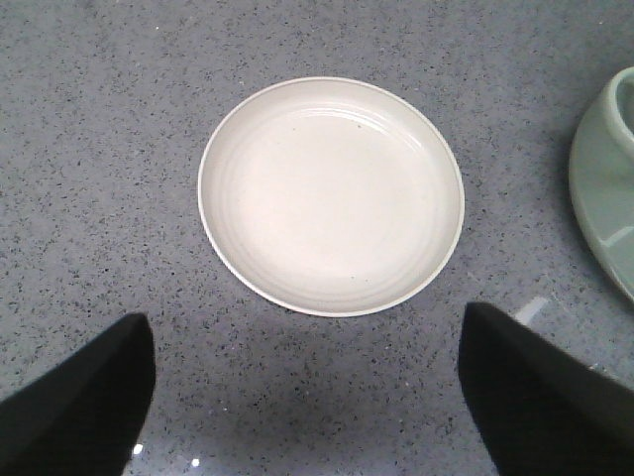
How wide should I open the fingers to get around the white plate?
7.6 inches
